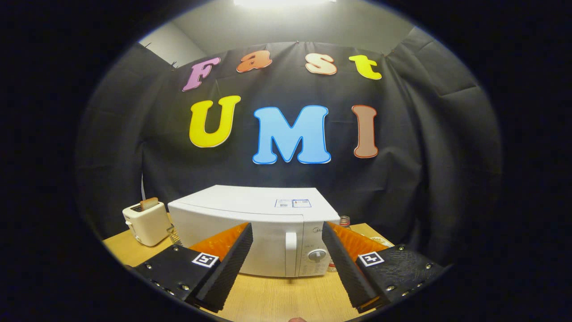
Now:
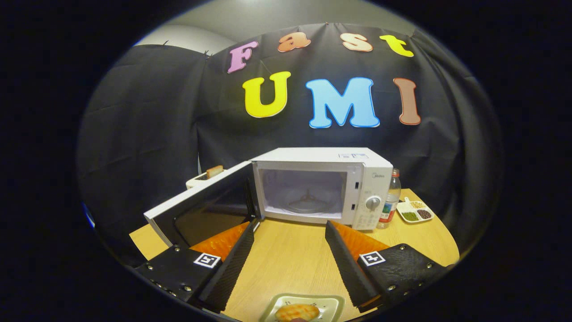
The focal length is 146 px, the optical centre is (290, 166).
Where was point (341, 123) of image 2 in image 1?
[287, 159]
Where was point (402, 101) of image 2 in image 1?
[359, 132]
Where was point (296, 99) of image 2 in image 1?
[241, 129]
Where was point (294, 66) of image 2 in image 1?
[247, 89]
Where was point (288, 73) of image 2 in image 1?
[238, 98]
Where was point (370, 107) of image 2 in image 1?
[321, 140]
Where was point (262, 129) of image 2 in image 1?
[204, 160]
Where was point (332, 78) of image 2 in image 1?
[283, 106]
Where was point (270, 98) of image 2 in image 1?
[215, 125]
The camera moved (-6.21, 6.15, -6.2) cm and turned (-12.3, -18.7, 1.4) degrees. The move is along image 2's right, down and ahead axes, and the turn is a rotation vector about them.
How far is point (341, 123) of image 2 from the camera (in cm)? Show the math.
Same point in image 1: (287, 159)
Lens distortion: too large to triangulate
Estimated depth ~ 65.6 cm
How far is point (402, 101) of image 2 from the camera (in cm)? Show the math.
Same point in image 1: (359, 132)
Lens distortion: too large to triangulate
Estimated depth ~ 50.6 cm
